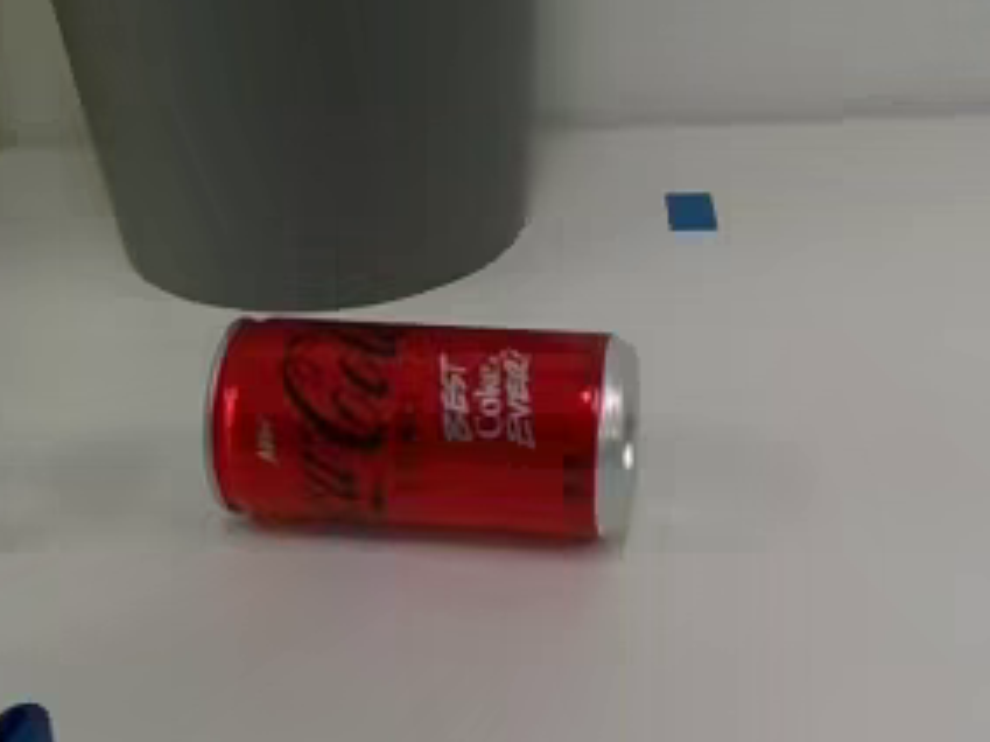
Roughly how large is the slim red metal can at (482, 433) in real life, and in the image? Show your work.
Actual span ≈ 10.7 cm
Endpoints: (207, 419), (633, 442)
Span in the image = √((633 - 207)² + (442 - 419)²) = 427 px
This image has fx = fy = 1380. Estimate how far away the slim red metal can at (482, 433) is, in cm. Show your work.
Distance = focal length × actual span / span in the image = 1380 × 10.7 / 427 = 34.6 cm
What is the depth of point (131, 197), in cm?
48.3
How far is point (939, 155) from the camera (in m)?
0.60
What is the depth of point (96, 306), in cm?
48.8
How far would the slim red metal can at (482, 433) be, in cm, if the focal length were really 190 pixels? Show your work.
Distance = focal length × actual span / span in the image = 190 × 10.7 / 427 = 4.8 cm
